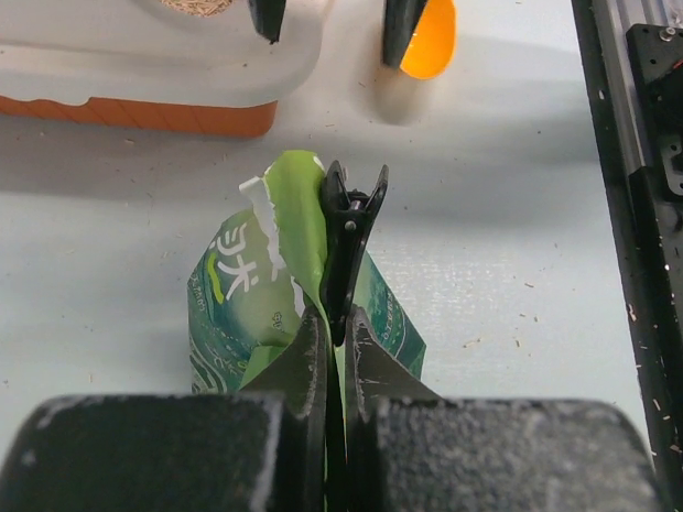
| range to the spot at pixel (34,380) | 31 cm |
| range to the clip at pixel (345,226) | 15 cm |
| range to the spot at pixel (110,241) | 34 cm |
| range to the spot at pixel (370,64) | 41 cm |
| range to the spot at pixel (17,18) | 25 cm |
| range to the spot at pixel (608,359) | 35 cm |
